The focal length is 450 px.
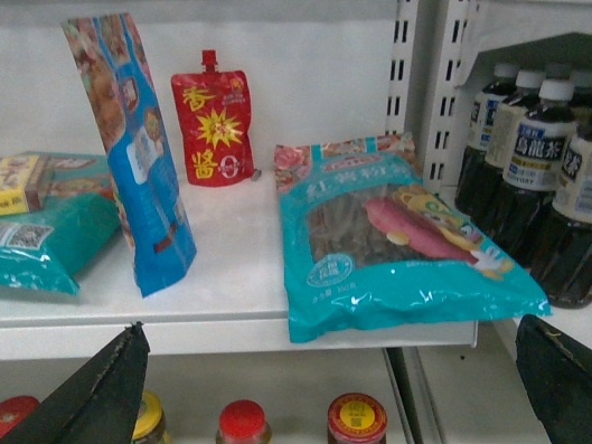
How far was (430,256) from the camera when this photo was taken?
377mm

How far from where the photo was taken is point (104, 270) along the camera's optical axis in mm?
434

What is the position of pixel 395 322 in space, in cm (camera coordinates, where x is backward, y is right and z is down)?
(-34.9, 7.7, 7.9)

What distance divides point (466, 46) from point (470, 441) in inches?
20.91

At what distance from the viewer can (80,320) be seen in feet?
1.220

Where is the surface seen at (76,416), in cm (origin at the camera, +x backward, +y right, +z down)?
(-6.8, -3.4, 3.0)

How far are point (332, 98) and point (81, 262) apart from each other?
1.314 feet

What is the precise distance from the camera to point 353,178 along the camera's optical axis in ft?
1.724

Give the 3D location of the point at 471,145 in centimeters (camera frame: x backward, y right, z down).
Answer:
(-62.9, 24.1, -10.4)

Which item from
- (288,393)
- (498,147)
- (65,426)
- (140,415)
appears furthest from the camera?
(288,393)

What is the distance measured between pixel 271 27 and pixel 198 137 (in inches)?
6.68

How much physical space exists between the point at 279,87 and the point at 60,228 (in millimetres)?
351

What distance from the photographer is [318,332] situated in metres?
0.344

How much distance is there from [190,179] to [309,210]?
8.28 inches

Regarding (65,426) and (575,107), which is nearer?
(65,426)

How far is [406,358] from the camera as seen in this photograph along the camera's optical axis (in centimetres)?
77.6

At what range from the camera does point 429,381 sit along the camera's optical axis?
699 millimetres

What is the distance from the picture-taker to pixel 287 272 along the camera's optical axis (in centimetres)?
39.7

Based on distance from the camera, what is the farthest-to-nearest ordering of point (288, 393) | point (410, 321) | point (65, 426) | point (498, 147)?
1. point (288, 393)
2. point (498, 147)
3. point (410, 321)
4. point (65, 426)

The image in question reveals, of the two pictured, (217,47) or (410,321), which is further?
(217,47)

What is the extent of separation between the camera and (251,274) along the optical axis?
42.6 centimetres

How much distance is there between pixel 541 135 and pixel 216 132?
0.379m
